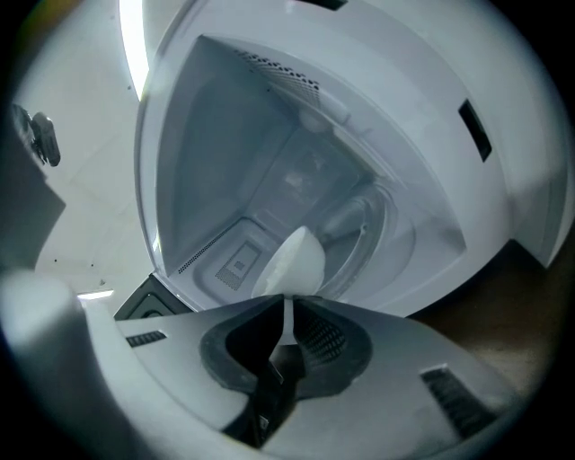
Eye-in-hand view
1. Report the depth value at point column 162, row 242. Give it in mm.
114 mm.
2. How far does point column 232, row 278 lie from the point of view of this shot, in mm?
263 mm.
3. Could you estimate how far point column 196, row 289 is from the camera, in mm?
185 mm.
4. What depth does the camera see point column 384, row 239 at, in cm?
10.1 cm.
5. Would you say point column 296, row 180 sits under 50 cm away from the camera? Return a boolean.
True
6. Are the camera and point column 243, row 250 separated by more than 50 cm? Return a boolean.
False
